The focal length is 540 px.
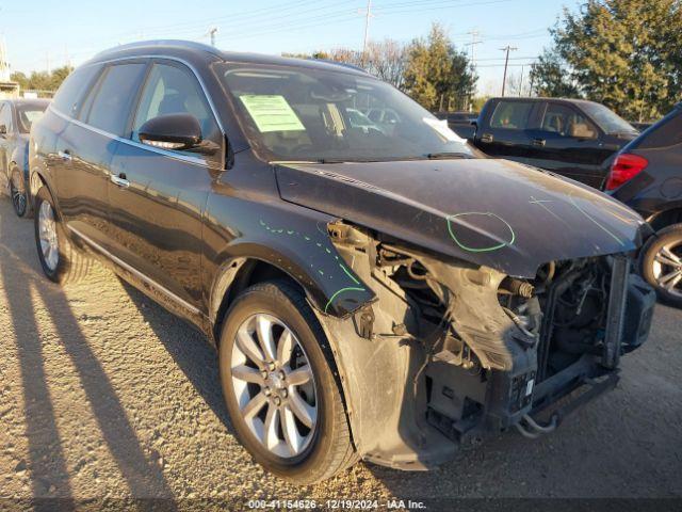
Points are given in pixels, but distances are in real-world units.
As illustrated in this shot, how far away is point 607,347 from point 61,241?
4129 mm

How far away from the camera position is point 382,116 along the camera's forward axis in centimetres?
345

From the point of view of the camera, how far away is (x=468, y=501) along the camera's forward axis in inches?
92.7

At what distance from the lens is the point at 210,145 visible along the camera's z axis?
271 centimetres

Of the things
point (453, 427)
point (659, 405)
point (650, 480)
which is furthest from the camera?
point (659, 405)

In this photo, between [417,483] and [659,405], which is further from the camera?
[659,405]

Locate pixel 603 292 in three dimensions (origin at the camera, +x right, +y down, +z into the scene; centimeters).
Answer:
(131, 18, 271)

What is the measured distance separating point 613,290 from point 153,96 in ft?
9.21

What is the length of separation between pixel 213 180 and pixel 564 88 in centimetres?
2416

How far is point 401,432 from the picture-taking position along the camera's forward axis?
7.02ft

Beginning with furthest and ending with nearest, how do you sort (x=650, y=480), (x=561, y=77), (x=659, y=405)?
(x=561, y=77)
(x=659, y=405)
(x=650, y=480)

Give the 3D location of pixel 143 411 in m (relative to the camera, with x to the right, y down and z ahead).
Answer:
(-1.07, 0.84, 2.94)

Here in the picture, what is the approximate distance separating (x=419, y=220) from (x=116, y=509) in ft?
5.61

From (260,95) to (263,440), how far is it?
1759 mm

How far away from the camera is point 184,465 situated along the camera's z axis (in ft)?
8.34

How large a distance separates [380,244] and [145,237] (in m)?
1.63

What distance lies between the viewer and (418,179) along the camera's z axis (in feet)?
8.08

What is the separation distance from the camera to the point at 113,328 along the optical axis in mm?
3998

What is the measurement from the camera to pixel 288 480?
2352mm

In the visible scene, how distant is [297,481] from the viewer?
2312 mm

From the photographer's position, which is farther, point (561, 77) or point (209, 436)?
point (561, 77)

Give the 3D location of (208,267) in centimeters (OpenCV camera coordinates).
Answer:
(-65, 6, 267)
